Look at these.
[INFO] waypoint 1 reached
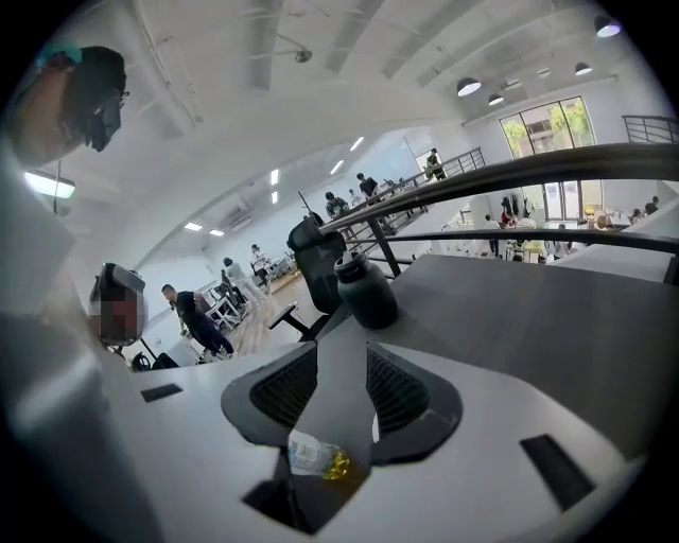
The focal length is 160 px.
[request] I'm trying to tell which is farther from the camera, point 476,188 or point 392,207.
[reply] point 392,207
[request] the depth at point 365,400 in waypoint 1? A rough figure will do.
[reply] 260 mm
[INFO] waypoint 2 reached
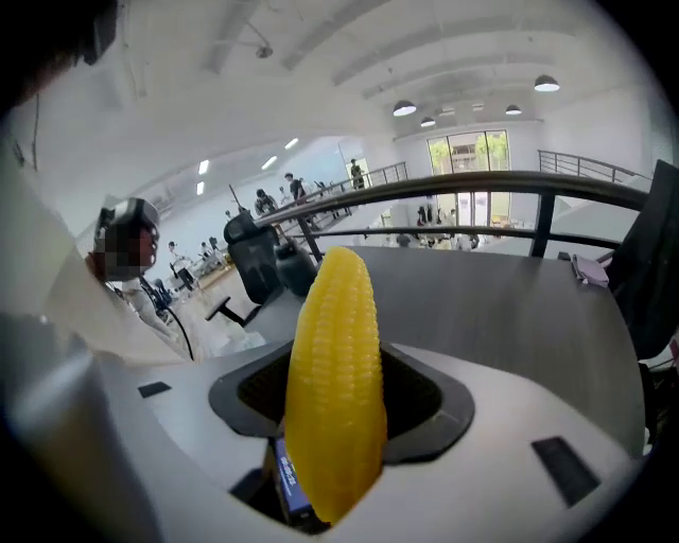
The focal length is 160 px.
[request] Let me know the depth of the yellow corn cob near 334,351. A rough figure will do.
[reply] 73 mm
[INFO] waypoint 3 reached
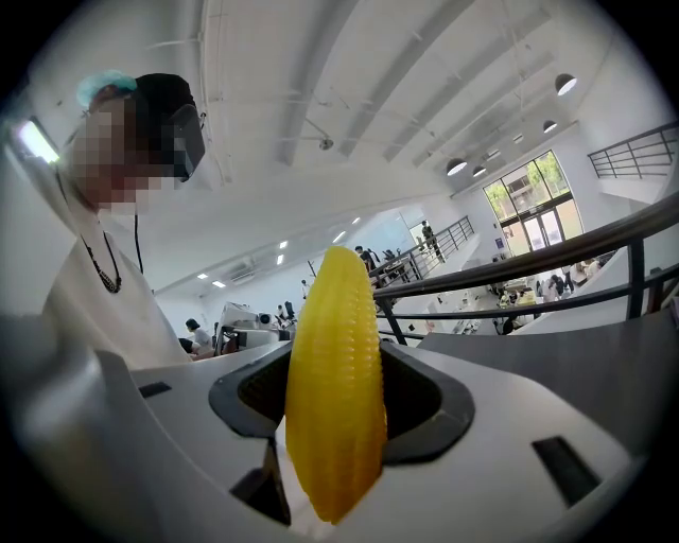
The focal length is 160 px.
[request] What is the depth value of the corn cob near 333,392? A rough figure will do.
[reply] 66 mm
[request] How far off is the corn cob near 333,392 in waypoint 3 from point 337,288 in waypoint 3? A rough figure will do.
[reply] 54 mm
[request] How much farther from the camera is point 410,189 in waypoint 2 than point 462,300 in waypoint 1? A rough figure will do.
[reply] 224 mm
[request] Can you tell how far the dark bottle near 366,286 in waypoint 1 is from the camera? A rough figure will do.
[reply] 374 mm
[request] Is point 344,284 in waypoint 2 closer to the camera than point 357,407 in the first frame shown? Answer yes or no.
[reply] yes
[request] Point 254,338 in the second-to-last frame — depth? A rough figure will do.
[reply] 471 mm
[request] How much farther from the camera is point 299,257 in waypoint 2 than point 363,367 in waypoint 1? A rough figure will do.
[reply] 186 mm
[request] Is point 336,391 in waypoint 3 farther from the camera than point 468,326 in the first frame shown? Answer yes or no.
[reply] no
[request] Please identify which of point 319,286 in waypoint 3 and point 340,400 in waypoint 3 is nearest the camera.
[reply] point 340,400 in waypoint 3
